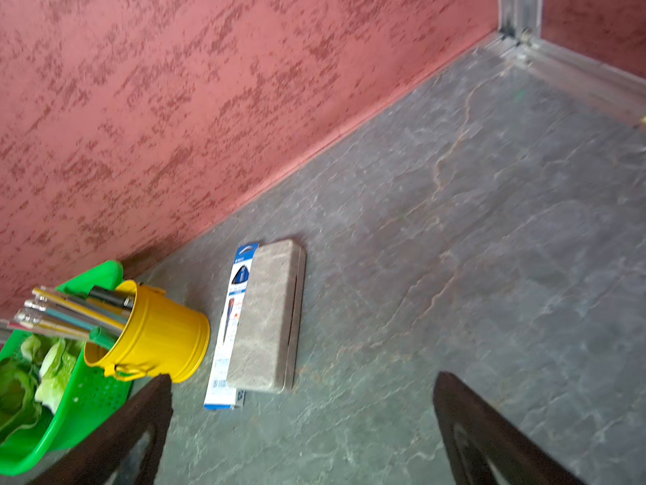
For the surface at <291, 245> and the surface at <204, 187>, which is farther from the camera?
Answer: the surface at <204, 187>
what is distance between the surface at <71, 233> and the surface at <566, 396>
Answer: 71.4 centimeters
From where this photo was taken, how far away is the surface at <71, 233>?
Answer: 47.9 centimeters
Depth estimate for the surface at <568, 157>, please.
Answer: 26.9 centimeters
